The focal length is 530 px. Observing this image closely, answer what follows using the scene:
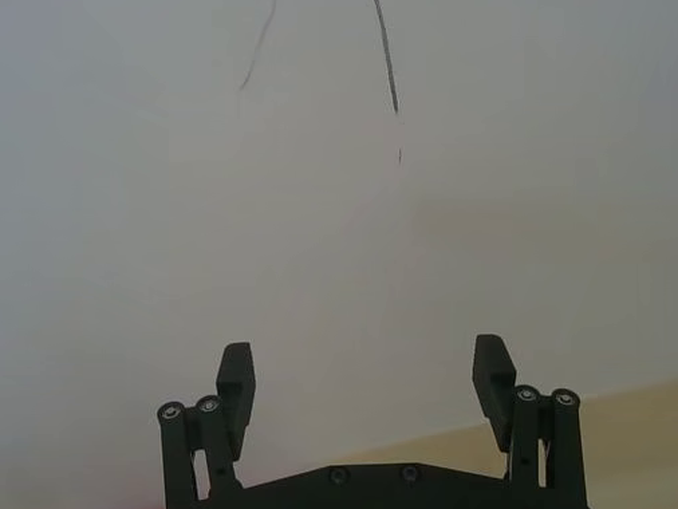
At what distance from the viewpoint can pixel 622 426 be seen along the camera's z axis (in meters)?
0.348

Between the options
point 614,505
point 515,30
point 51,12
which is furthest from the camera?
point 614,505

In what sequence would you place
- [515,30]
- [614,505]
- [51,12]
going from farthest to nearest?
[614,505] > [51,12] > [515,30]

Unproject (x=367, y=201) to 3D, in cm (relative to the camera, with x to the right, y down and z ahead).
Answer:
(1.7, -3.2, 31.3)

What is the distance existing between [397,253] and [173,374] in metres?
0.190

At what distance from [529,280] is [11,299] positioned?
0.352m

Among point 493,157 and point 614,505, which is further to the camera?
point 614,505

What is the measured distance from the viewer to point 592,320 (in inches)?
12.85

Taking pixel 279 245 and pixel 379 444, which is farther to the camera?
pixel 379 444

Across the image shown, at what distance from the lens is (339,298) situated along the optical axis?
0.343 meters

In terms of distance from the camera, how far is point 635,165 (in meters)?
0.281

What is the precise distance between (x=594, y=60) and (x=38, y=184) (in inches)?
13.06

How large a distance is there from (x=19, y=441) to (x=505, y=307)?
15.73 inches

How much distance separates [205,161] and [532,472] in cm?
25.1

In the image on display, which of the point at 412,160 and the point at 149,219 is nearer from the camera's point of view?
the point at 412,160

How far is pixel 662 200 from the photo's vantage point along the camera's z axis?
0.937 feet

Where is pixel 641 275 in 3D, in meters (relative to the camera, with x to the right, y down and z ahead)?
(0.178, 0.012, 0.308)

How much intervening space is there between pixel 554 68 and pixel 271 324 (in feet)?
0.757

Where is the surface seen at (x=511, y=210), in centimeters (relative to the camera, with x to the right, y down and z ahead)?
(10.0, -2.5, 30.4)

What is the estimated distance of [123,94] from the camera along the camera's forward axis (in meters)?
0.303

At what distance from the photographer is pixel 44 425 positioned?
16.64 inches

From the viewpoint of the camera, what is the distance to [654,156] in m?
0.276

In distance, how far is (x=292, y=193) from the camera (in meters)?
0.316
